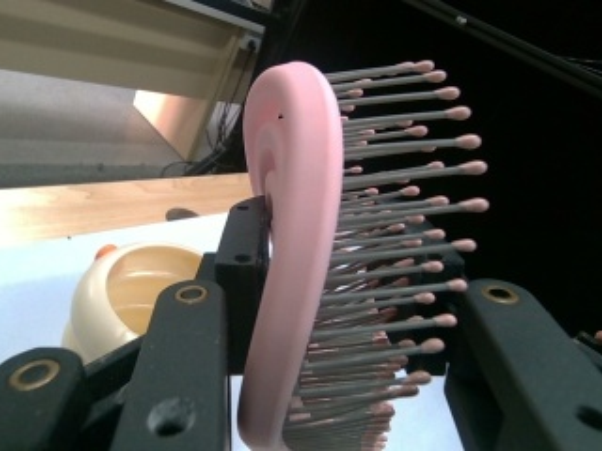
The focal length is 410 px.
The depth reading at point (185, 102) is 1.93 metres.
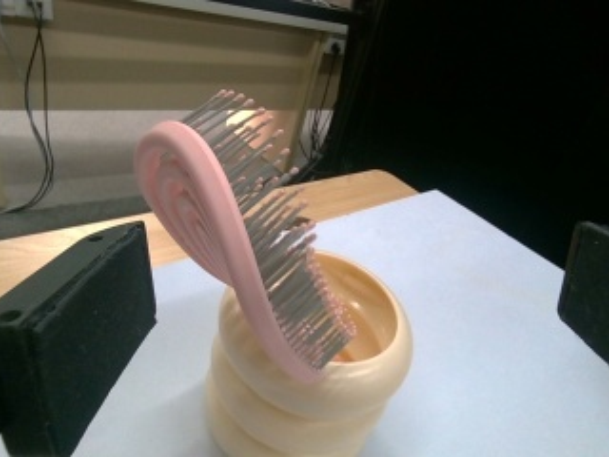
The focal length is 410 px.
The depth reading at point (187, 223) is 0.13 metres.
